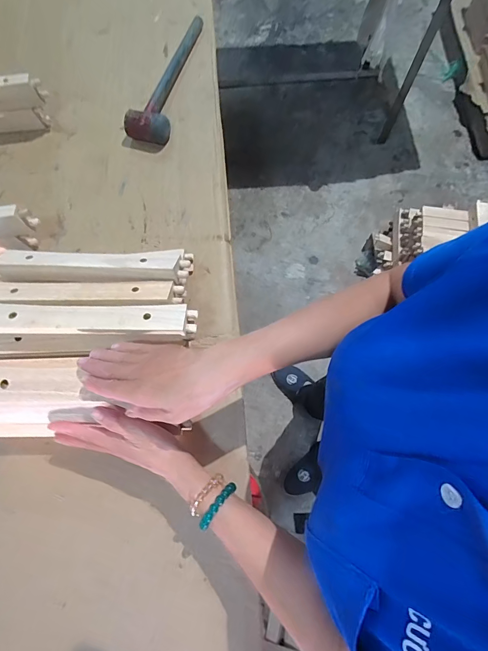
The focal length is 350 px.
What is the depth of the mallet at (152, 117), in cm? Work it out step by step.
Opposite edges: (197, 15), (157, 146)
Real span ≈ 25.7 cm
Span in pixels = √((197 - 157)² + (146 - 15)²) = 137 px
Depth = focal length · real span / span in pixels = 350 · 25.7 / 137 = 65.7 cm
